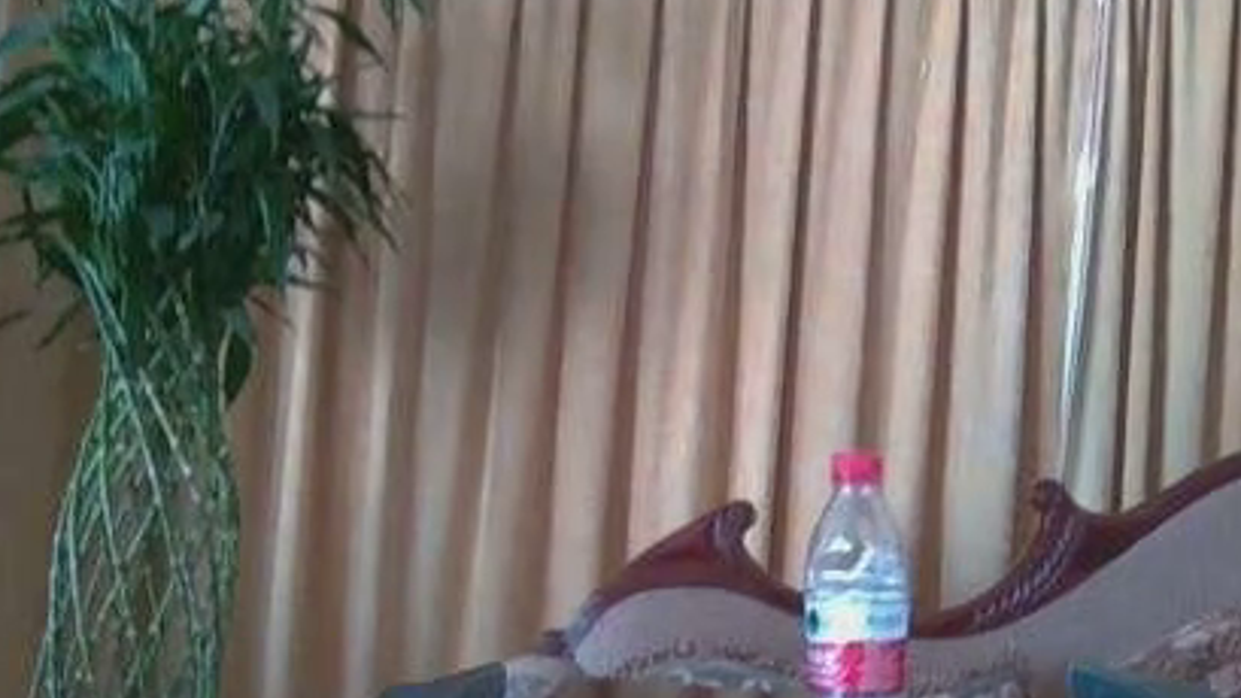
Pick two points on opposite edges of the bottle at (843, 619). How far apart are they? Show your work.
Actual span: about 6.3 cm
Edge pixels: (805, 619), (908, 619)
Span in pixels = 908 - 805 = 103 px
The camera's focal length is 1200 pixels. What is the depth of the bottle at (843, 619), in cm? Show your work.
Distance = focal length * actual span / span in pixels = 1200 * 6.3 / 103 = 73.4 cm
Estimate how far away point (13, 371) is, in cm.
271.5
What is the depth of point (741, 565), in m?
2.168
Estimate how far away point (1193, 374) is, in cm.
269.7
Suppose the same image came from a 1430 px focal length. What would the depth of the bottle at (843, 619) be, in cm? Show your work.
Distance = focal length * actual span / span in pixels = 1430 * 6.3 / 103 = 87.5 cm
